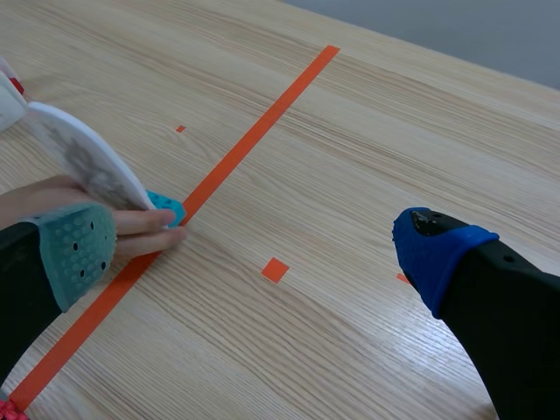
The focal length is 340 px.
What's nearer the camera in this picture, the point at [159, 106] or the point at [112, 404]?
I'd say the point at [112, 404].

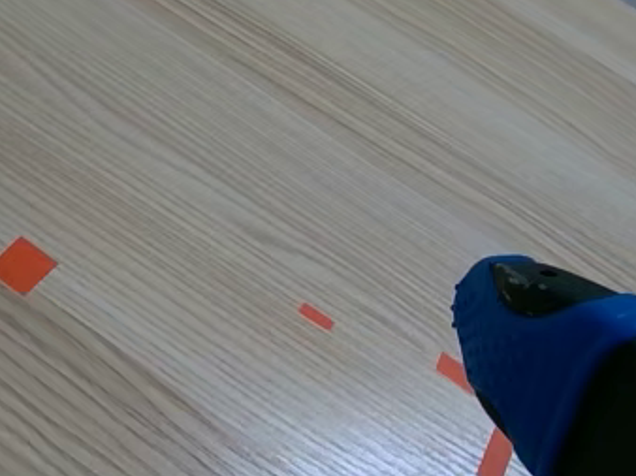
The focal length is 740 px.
What's nearer the camera in this picture, the point at [382, 369] or the point at [379, 10]?
I'd say the point at [382, 369].

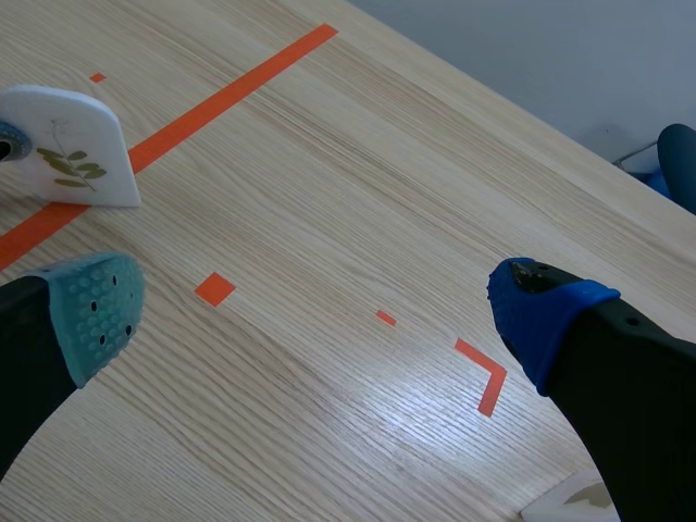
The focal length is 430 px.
What's nearer the camera in this picture, the point at [79, 227] or the point at [594, 96]?
I'd say the point at [79, 227].

